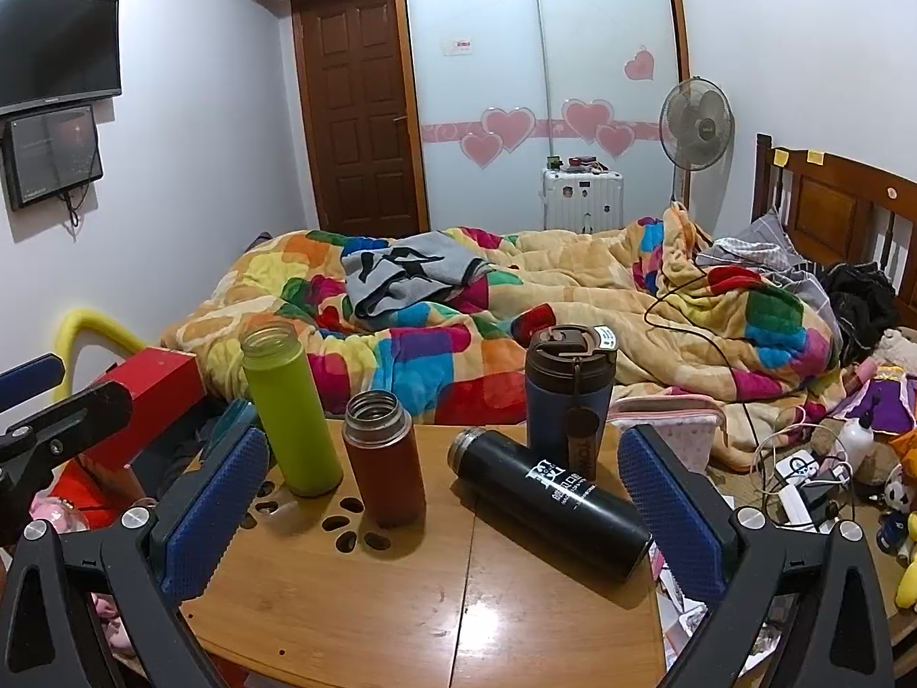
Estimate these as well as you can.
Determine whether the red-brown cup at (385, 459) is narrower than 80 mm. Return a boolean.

True

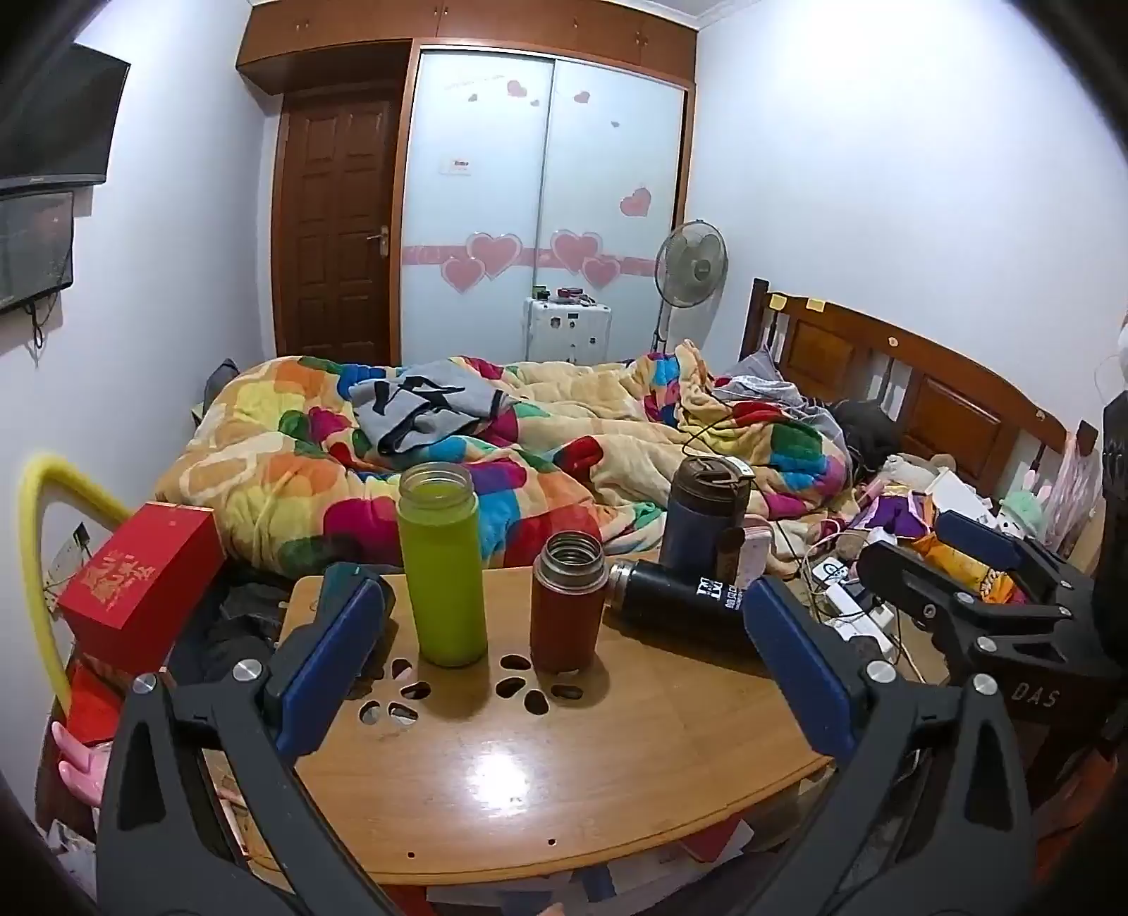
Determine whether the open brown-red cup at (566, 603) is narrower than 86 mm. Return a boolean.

True

